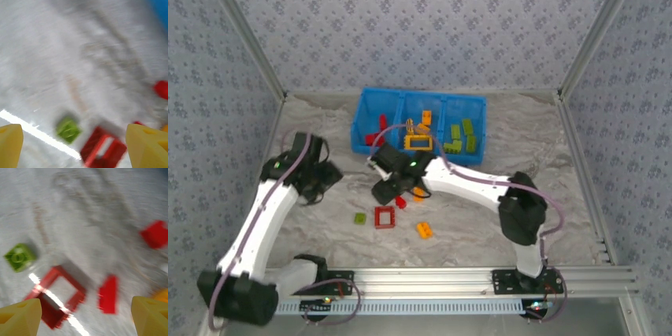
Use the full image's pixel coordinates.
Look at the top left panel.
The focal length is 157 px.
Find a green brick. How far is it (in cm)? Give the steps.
Location: (69, 129)
Edges: (59, 122), (76, 137)
Span in the image = sqrt((76 - 59)^2 + (137 - 122)^2) = 23 px
True span: about 3.7 cm
Depth = focal length * true span / span in the image = 157 * 3.7 / 23 = 25.3 cm
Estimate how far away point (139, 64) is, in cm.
28.5
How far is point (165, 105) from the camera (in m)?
0.313
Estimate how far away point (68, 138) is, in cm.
25.4
